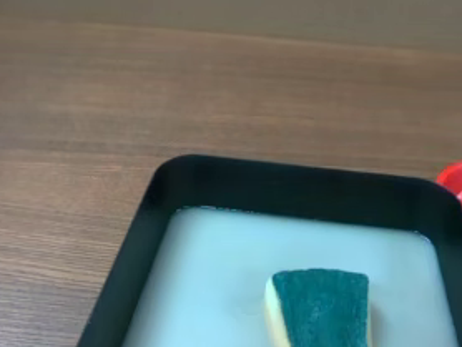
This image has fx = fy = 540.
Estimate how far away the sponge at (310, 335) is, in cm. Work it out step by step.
Physical size ≈ 4.6 cm
Endpoints: (273, 342), (370, 324)
Apparent size = sqrt((370 - 273)^2 + (342 - 324)^2) = 99 px
Distance from the camera = focal length * physical size / apparent size = 540 * 4.6 / 99 = 25.1 cm
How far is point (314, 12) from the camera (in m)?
0.600
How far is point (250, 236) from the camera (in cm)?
33.6
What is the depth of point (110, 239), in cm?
33.3
